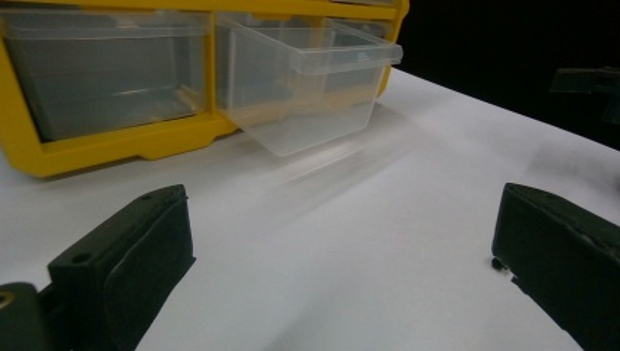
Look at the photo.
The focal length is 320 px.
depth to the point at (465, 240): 0.233 m
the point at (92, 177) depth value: 0.221 m
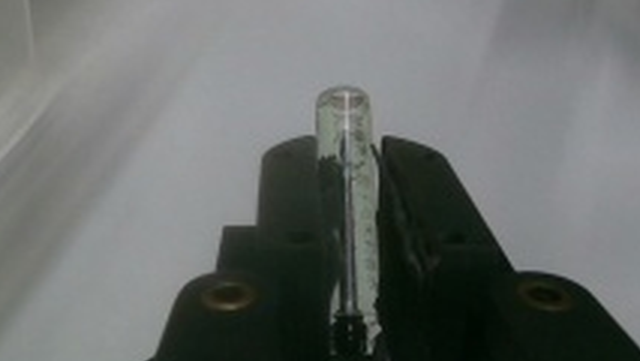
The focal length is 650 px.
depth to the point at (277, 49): 0.261 m
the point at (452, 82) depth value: 0.278 m
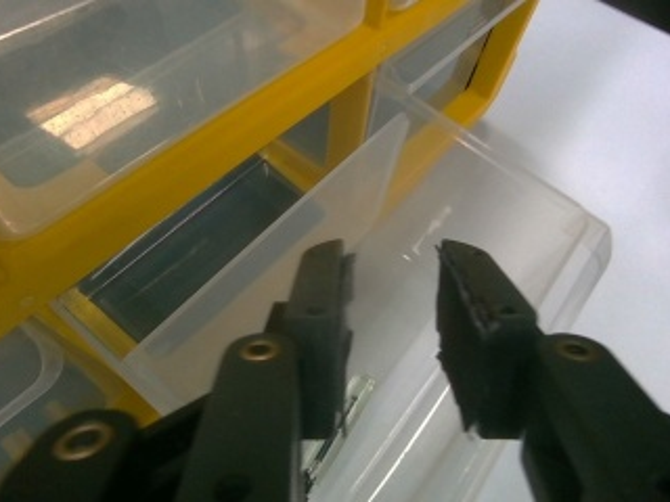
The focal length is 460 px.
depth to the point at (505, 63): 0.257 m
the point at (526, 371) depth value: 0.075 m
